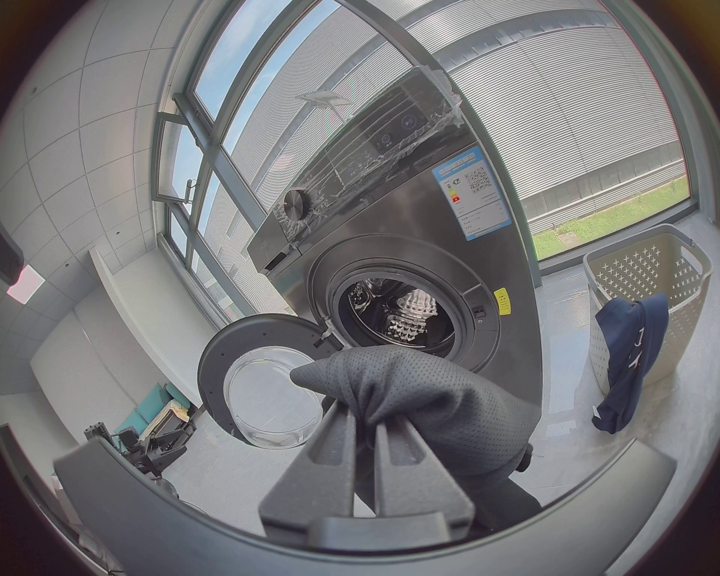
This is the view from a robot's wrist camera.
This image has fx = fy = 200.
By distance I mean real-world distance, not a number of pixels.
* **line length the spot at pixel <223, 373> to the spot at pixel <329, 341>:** 310mm
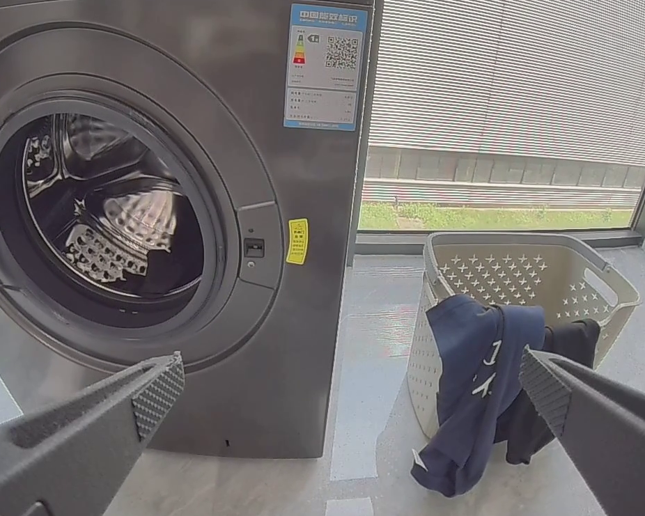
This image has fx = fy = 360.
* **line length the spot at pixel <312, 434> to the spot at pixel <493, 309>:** 354mm
